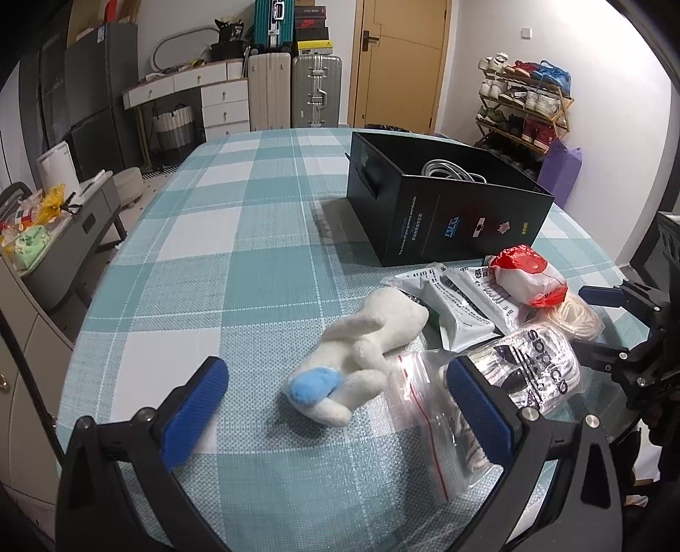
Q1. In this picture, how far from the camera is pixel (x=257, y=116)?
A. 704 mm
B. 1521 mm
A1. B

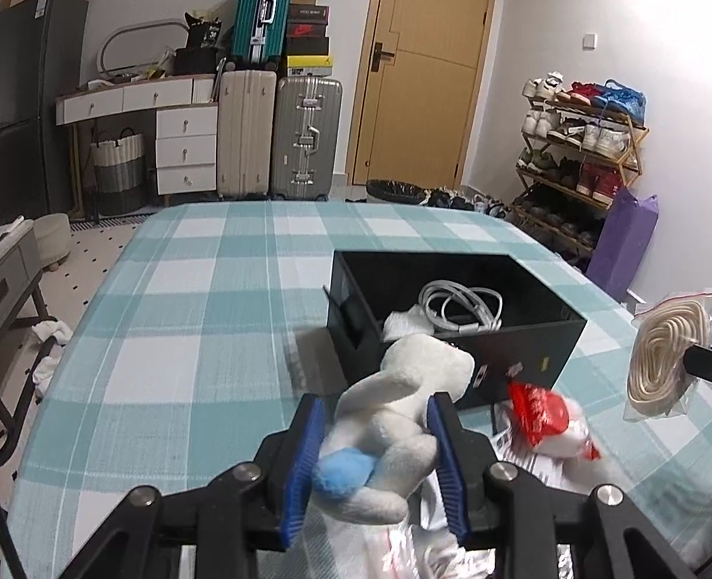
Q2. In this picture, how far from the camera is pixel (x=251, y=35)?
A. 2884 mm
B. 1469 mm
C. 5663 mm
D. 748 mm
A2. B

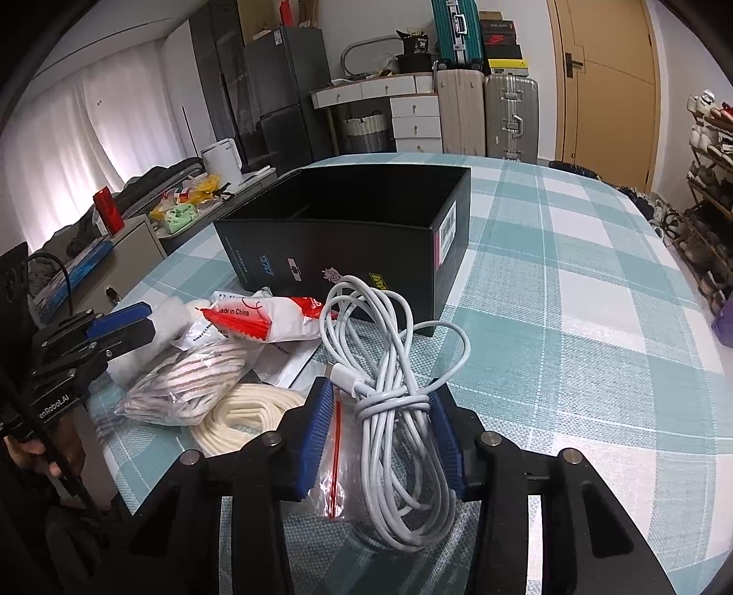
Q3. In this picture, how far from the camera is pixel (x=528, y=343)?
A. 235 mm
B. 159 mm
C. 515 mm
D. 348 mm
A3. B

